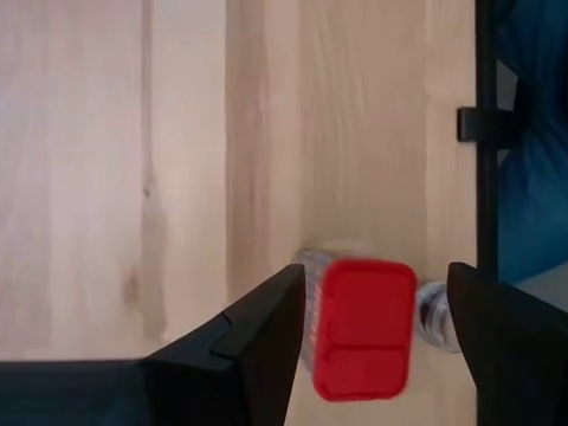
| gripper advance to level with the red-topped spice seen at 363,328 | 5.2 cm. |
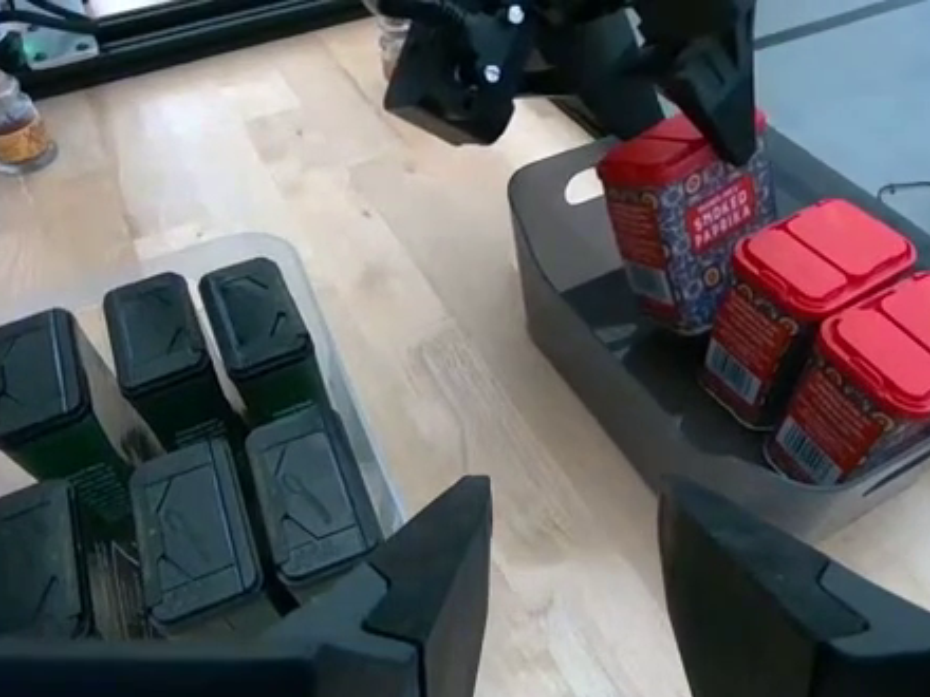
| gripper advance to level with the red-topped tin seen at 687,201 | 18.2 cm. |
